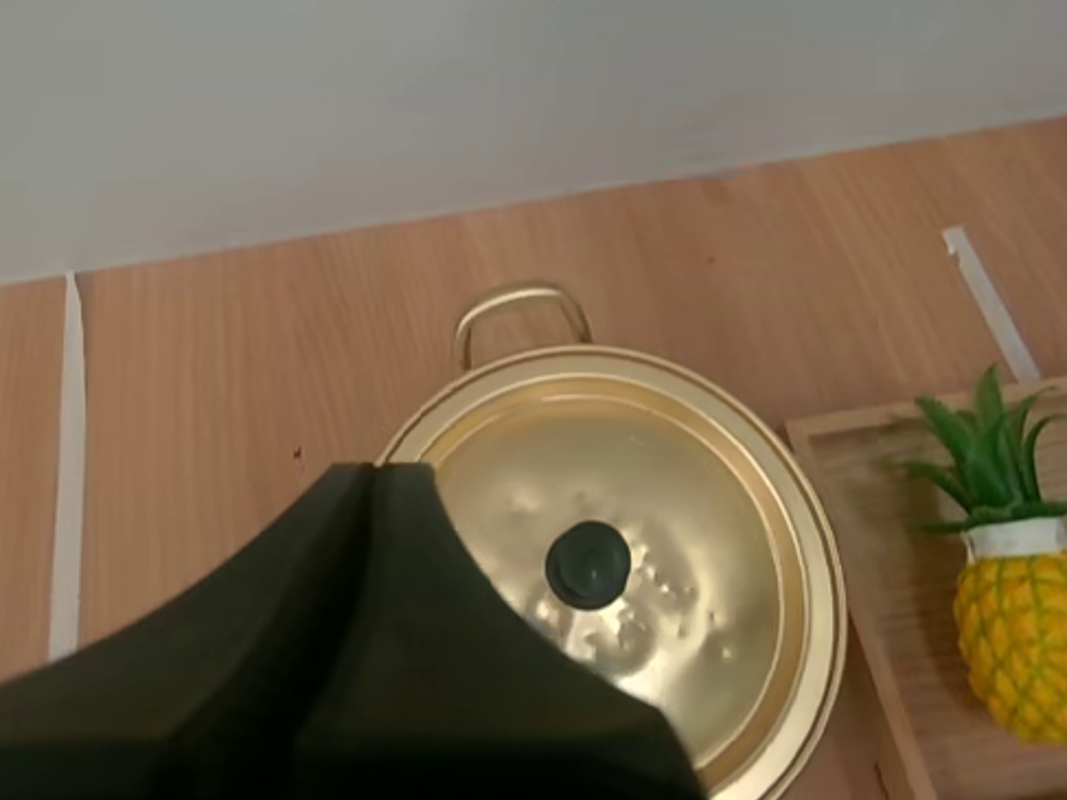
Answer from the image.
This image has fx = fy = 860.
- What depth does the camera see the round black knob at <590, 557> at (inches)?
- The camera is 11 in from the round black knob at <590, 557>.
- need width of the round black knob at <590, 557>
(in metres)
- I'd say 0.03 m.
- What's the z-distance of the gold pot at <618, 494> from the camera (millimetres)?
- Maybe 308 mm.
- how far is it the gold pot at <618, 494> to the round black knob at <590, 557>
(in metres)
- Just about 0.03 m.
